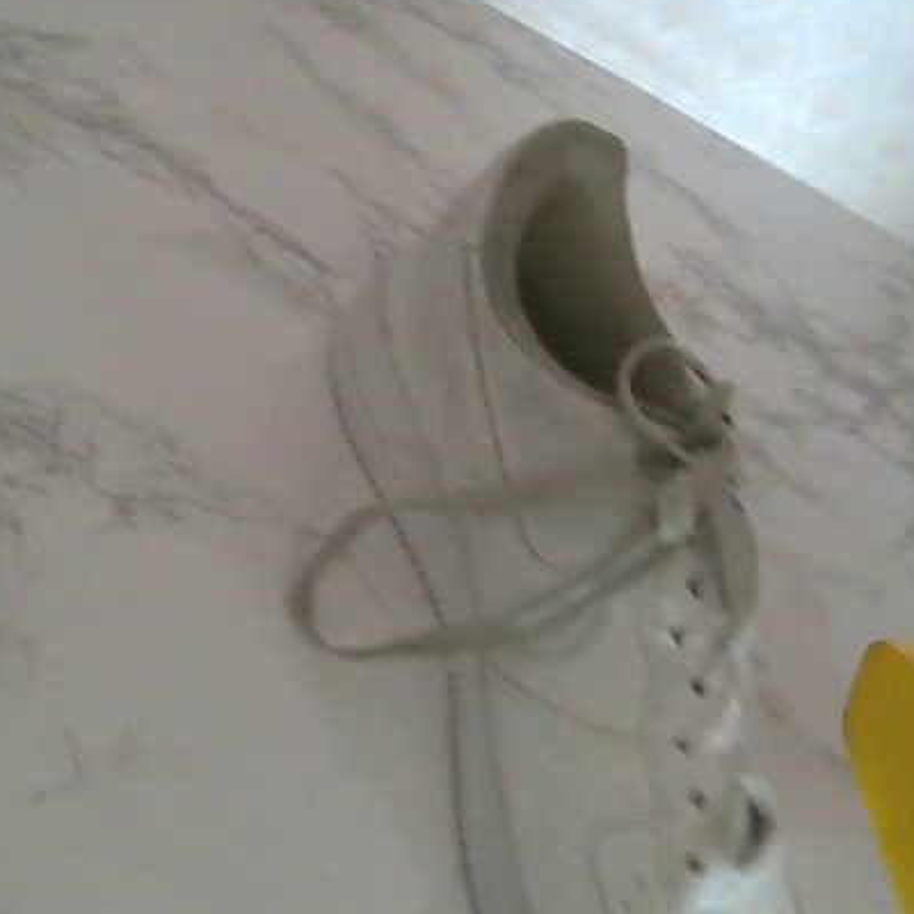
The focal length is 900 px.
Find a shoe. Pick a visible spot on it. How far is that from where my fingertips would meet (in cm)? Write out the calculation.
Where the fingertips would meet: at (399, 682), depth: about 9.5 cm
Shoe: at (542, 442), depth: about 23.7 cm
Ahead = object depth - fingertip depth = 23.7 - 9.5 = 14.2 cm
Right of the fingertips: about 3.9 cm
Down from the fingertips: about -1.9 cm
Total distance = sqrt(ahead^2 + right^2 + down^2) = sqrt(14.2^2 + 3.9^2 + (-1.9)^2) = 14.8 cm
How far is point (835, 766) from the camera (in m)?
0.347
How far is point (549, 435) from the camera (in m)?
0.235
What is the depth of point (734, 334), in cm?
46.3
